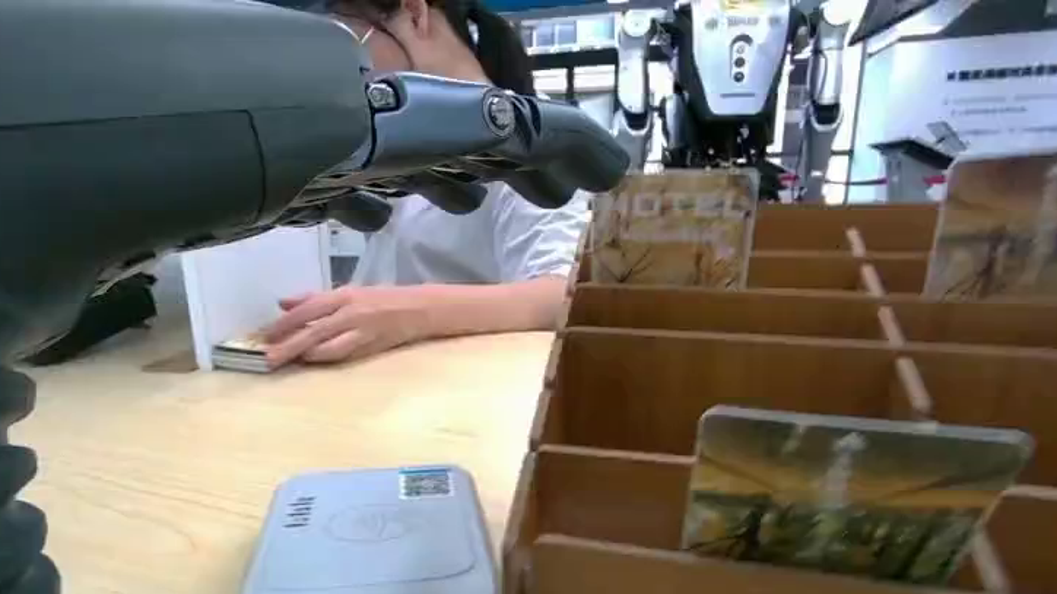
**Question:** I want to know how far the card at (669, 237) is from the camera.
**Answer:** About 21 centimeters.

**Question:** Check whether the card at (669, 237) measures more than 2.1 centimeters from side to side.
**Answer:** Yep.

